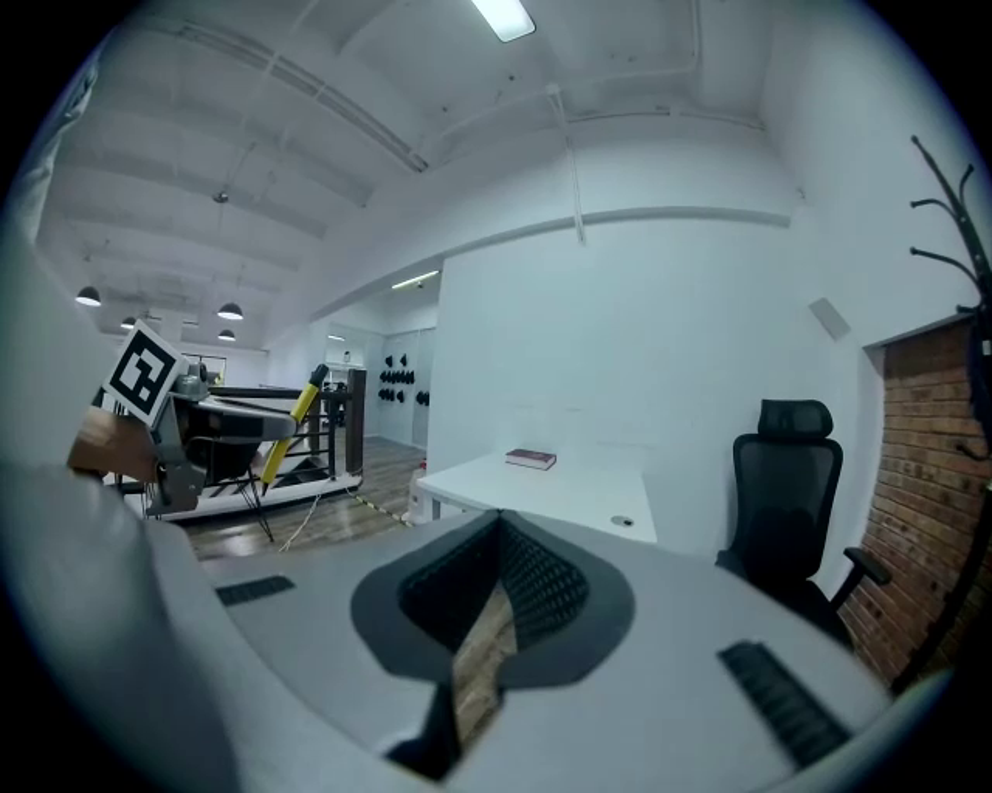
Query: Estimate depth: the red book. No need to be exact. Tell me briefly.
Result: Close to 113 centimeters.
